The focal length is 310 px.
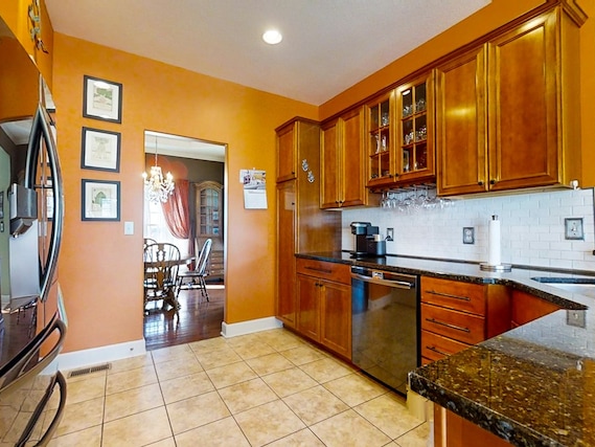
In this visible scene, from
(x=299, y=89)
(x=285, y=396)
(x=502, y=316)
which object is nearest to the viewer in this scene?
(x=502, y=316)

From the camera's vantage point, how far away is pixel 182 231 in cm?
659

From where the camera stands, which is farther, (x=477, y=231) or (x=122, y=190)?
(x=122, y=190)

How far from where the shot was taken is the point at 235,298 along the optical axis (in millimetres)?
3399

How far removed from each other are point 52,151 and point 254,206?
2348mm

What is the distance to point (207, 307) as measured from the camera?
461 centimetres

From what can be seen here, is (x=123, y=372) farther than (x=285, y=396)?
Yes

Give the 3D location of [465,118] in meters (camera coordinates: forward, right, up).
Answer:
(2.09, 1.15, 0.71)

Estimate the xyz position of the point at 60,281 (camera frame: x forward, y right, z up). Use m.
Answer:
(2.59, -1.97, -0.48)

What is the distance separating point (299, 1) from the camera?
7.40ft

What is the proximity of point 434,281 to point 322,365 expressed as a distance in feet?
4.20

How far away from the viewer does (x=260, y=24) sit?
8.26ft

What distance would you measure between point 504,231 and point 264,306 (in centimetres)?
249

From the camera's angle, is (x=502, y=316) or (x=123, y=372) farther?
(x=123, y=372)

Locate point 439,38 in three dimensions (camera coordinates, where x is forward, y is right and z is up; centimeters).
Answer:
(266, 123, 160)

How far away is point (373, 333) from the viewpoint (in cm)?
231

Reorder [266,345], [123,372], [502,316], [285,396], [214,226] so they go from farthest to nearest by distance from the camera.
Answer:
[214,226]
[266,345]
[123,372]
[285,396]
[502,316]

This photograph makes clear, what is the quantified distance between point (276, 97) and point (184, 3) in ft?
5.28

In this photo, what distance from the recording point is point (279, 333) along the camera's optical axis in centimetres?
344

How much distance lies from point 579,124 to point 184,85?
3.28 m

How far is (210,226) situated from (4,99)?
19.9 ft

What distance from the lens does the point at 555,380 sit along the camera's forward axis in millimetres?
494

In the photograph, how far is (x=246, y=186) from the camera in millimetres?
3515
